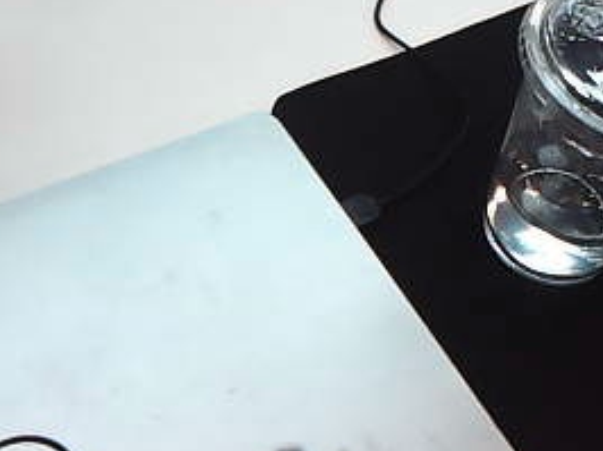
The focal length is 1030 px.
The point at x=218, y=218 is 0.7 in above the tabletop.
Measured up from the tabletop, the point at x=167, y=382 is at 0.7 in.
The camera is 15.4 in above the tabletop.
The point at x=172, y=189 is 0.7 in above the tabletop.
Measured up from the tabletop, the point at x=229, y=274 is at 0.7 in.
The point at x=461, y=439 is 0.7 in above the tabletop.
